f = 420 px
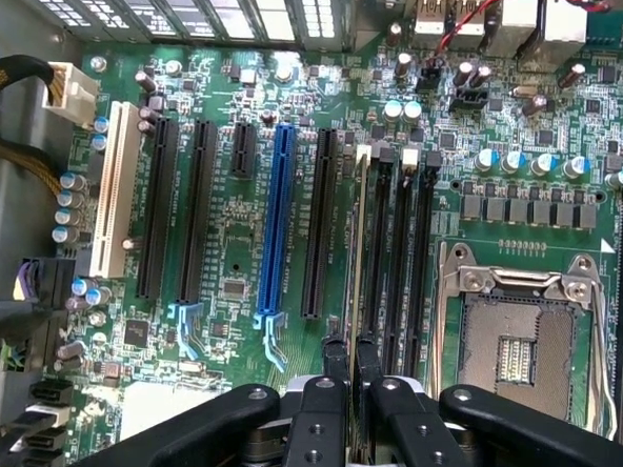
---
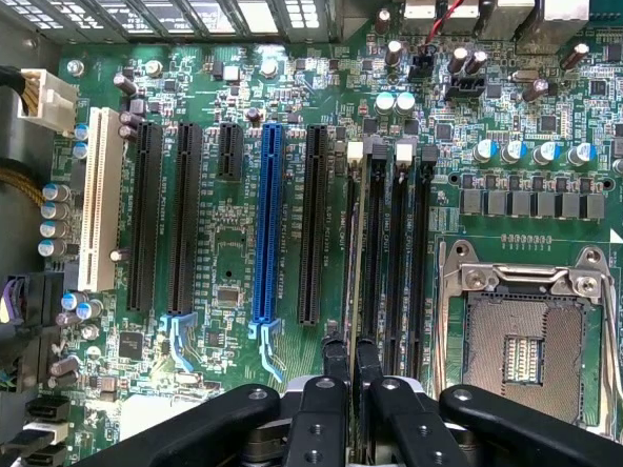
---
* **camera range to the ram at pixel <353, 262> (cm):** 18.8
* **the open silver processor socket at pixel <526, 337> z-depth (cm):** 18.0
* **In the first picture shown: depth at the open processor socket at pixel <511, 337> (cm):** 18.8
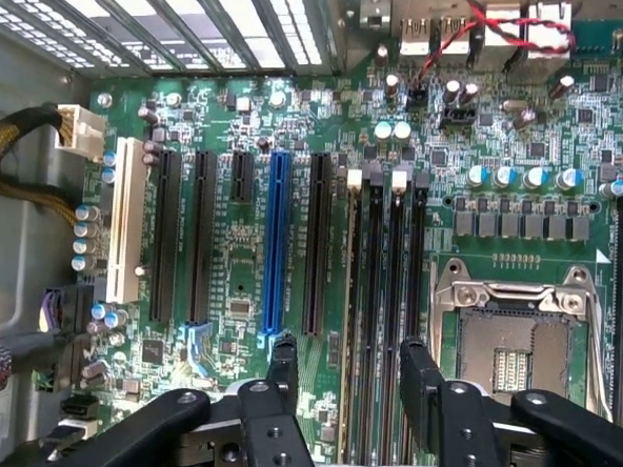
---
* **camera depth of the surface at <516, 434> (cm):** 8.9
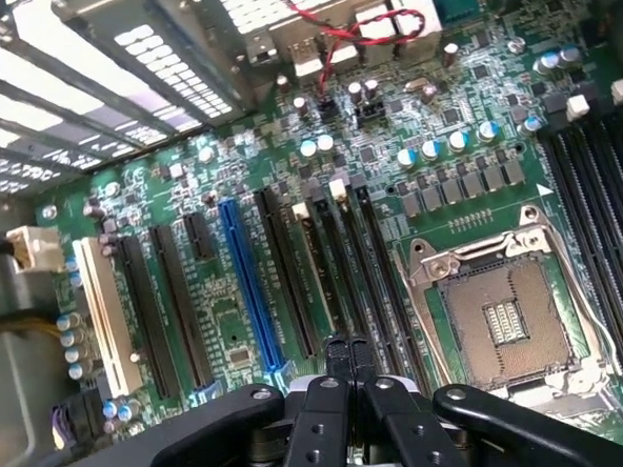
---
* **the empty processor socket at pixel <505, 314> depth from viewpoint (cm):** 20.1
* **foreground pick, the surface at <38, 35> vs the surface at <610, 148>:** surface at <38, 35>
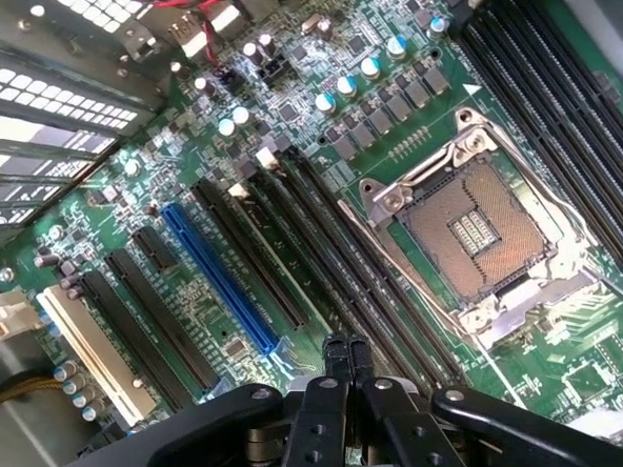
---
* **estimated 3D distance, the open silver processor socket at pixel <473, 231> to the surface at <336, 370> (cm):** 10.7
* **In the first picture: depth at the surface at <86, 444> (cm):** 20.6
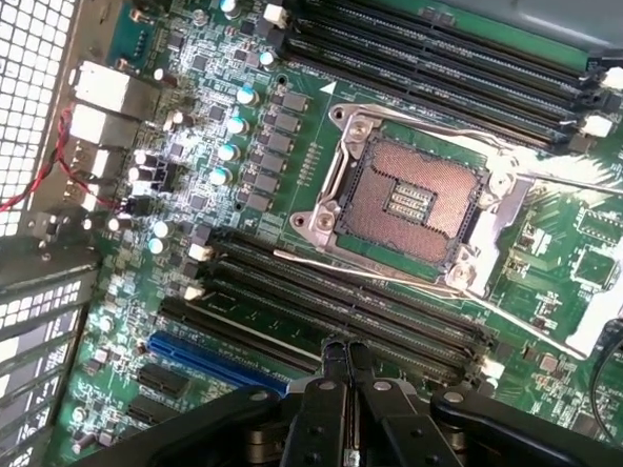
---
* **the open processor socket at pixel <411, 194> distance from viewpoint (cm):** 19.9
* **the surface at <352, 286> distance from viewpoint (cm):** 20.3
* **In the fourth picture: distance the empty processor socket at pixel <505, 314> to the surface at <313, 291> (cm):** 9.5
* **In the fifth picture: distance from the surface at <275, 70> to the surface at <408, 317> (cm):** 13.5
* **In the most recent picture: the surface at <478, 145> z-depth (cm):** 19.4
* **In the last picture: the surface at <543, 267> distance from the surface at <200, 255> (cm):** 16.3
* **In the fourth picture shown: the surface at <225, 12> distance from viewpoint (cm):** 17.1
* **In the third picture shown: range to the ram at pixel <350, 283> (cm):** 20.5
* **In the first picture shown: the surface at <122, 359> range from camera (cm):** 20.7
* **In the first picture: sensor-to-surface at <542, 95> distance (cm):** 19.6
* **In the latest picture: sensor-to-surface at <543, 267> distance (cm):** 19.5
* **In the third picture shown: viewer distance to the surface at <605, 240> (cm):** 18.9
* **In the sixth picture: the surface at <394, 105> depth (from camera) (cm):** 19.8
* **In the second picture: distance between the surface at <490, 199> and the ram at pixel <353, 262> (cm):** 6.6
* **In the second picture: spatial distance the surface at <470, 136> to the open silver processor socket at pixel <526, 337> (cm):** 9.3
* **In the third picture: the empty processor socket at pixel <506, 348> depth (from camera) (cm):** 19.2
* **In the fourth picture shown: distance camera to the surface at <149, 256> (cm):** 23.1
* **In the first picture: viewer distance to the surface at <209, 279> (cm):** 20.6
